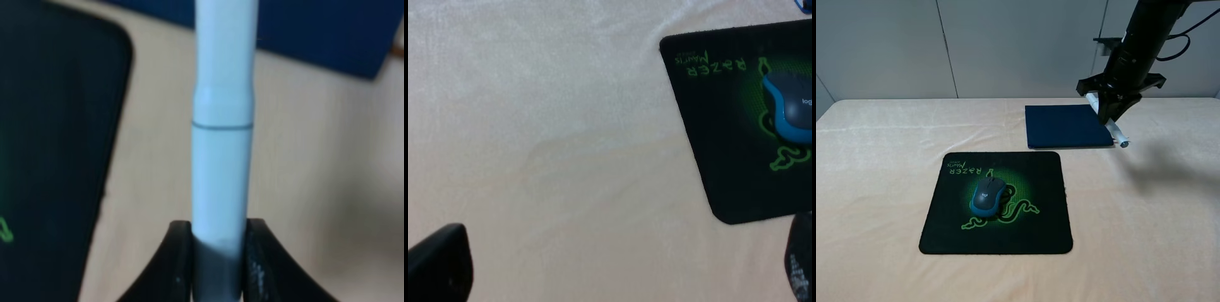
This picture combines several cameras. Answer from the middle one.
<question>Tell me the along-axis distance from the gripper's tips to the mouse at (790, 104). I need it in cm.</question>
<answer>The mouse at (790, 104) is 27.2 cm ahead.</answer>
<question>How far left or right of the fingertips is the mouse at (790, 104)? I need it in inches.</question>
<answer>6.9 in to the right, approximately.</answer>
